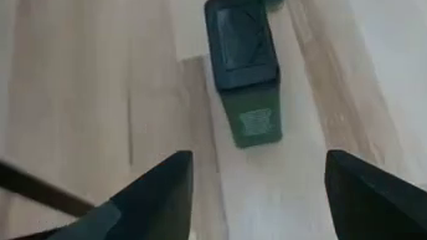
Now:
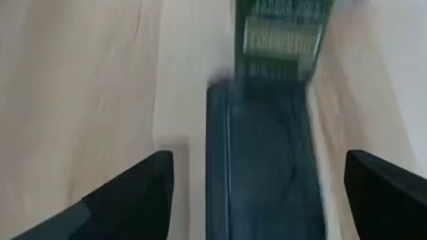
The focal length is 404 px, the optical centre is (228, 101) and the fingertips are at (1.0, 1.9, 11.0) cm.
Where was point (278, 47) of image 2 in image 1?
out of view
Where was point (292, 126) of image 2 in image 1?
[256, 16]
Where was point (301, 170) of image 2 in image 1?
[264, 43]
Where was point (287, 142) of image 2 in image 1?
[254, 26]
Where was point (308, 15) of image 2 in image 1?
out of view
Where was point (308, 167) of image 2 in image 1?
[269, 42]
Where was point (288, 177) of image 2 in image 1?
[256, 46]
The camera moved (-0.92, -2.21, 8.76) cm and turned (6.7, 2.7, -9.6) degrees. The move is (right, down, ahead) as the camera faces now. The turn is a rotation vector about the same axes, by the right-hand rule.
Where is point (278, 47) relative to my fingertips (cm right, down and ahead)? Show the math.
In image 1: out of view, so can't triangulate
Estimated depth: about 19.1 cm
Right of the camera = (x - centre x) * depth / focal length = (278 - 228) * 19.1 / 404 = 2.4 cm
Down from the camera = (y - centre y) * depth / focal length = (47 - 101) * 19.1 / 404 = -2.6 cm
Offset = (right, down, depth) - fingertips = (2.4, -2.6, 19.1) - (1.0, 1.9, 11.0) = (1.4, -4.5, 8.1) cm
If I closed now, would that point be between the fingertips? no
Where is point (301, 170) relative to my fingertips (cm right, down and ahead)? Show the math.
In image 1: (264, 43)
Lens distortion: small
Without the rotation = (264, 43) rotated by (-6.7, -2.7, 9.6) degrees = (250, 96)
Shift in y = 96 - 170 = -74 px
Pixels from centre = 96 - 101 = -5 px
Depth = (focal length * move down - pixels from centre * move ahead) / shift = (404 * (-2.21) - (-5) * 8.76) / (-74) = (-892.84 - (-43.8)) / (-74) = -849.04 / (-74) = 11.5 cm
Right of the camera = (x - centre x) * depth / focal length = (301 - 228) * 11.5 / 404 = 2.1 cm
Down from the camera = (y - centre y) * depth / focal length = (170 - 101) * 11.5 / 404 = 2.0 cm
Offset = (right, down, depth) - fingertips = (2.1, 2.0, 11.5) - (1.0, 1.9, 11.0) = (1.1, 0.1, 0.5) cm
If I closed now, would that point be between the fingertips? yes
